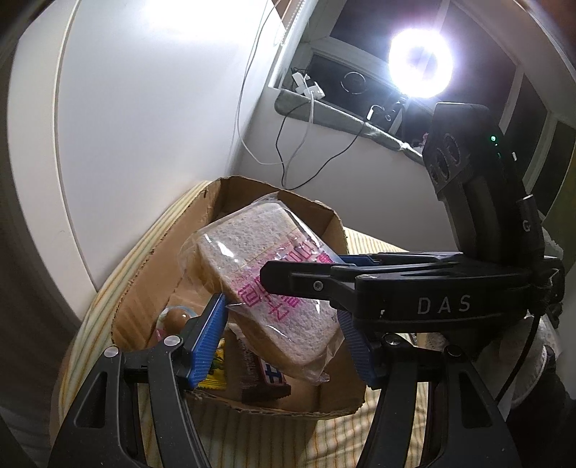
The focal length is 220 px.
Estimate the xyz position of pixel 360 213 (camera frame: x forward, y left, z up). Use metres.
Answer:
(0.751, -0.269, 0.092)

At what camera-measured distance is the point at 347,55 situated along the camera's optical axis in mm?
946

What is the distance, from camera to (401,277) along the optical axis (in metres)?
0.065

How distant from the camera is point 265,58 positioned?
42.2 centimetres

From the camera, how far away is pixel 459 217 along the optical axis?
0.100 metres

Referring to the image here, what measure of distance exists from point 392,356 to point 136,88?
244mm

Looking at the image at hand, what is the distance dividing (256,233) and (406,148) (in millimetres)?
680

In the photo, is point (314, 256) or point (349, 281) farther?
point (314, 256)

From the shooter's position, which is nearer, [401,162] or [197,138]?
[197,138]

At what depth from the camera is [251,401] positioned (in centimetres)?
13.2

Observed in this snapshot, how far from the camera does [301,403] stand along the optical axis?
147mm

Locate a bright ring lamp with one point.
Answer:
(421, 63)

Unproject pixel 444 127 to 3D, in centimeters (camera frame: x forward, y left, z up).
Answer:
(8.3, -8.4, 5.9)

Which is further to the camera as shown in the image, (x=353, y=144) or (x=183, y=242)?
(x=353, y=144)

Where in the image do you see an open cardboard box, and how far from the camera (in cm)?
[144,288], 13.7 cm

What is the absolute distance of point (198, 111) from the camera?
265mm

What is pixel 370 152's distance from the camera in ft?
2.042

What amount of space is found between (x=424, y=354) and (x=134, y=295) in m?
0.167

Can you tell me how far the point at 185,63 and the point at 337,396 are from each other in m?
0.351
